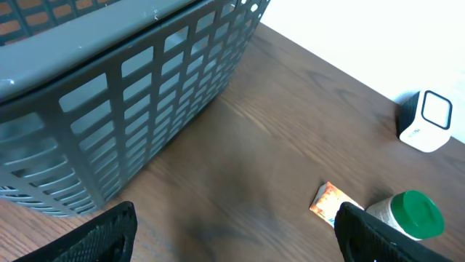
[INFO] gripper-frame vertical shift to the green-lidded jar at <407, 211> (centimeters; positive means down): 17.6
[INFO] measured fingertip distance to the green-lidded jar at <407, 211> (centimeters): 35.2
